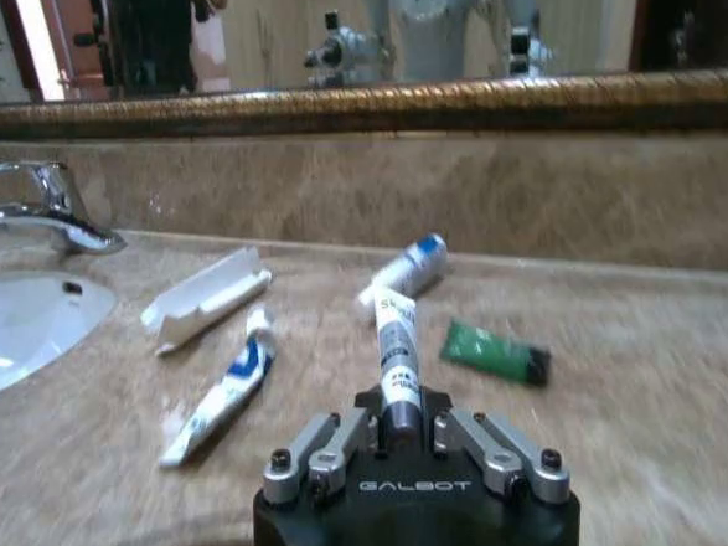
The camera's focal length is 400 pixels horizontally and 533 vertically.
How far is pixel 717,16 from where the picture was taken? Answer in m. About 1.080m
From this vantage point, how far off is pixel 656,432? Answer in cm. About 29.8cm
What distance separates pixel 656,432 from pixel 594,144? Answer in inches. About 10.7in
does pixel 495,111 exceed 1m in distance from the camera Nope
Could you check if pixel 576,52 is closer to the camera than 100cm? Nope
